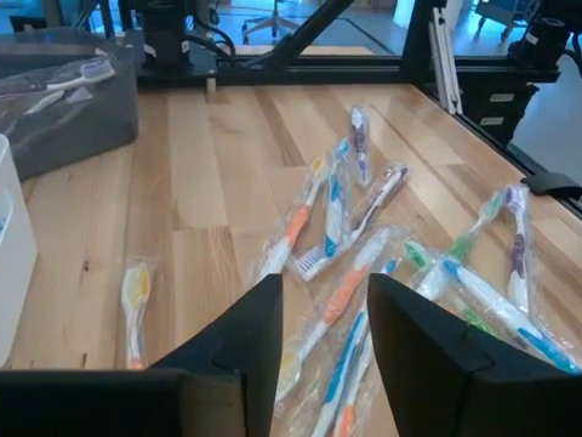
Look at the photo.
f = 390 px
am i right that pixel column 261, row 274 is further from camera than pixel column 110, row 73 no
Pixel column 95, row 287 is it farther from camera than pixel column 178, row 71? no
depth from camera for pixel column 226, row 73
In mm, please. That's 533 mm.
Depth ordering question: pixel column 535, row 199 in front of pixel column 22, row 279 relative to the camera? no
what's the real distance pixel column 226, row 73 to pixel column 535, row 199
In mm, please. About 402 mm.
